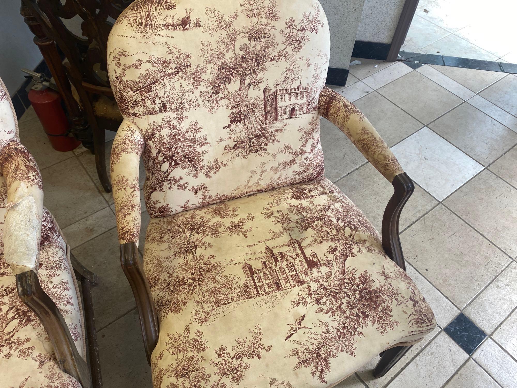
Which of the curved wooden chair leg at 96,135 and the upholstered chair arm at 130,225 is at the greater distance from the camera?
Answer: the curved wooden chair leg
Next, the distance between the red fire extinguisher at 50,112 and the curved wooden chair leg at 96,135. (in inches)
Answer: ~9.7 in
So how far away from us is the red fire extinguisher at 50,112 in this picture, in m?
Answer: ~1.616 m
